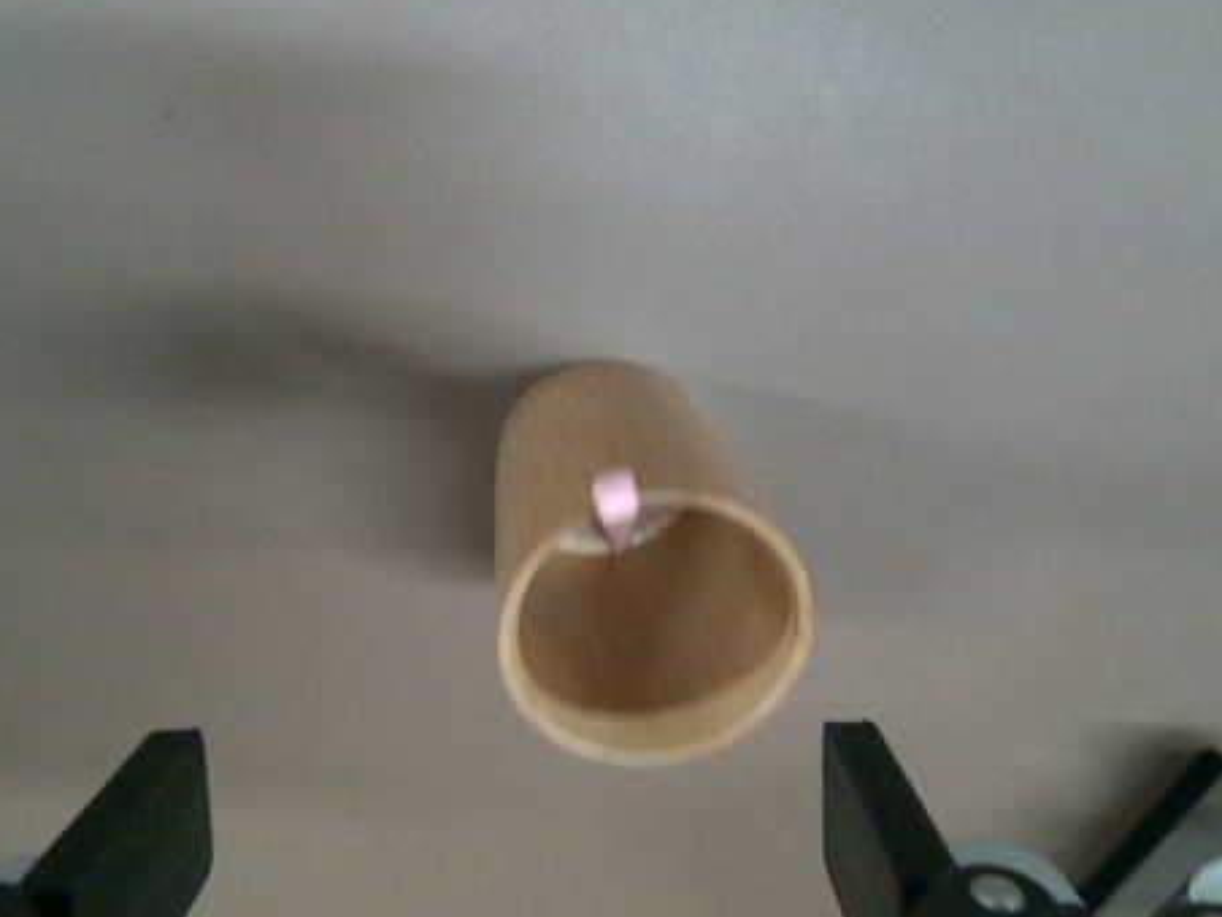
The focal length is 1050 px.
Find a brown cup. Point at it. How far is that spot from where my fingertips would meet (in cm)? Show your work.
Where the fingertips would meet: pixel (519, 739), depth ≈ 16.4 cm
Brown cup: pixel (693, 623), depth ≈ 33.4 cm
Forward = object depth - fingertip depth = 33.4 - 16.4 = 17.0 cm
Right of the fingertips ≈ 4.4 cm
Down from the fingertips ≈ 2.5 cm
Distance = sqrt(forward^2 + right^2 + down^2) = sqrt(17.0^2 + 4.4^2 + 2.5^2) = 17.7 cm
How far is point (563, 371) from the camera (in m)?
0.370
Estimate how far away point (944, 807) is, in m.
0.441
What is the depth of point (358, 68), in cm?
34.2
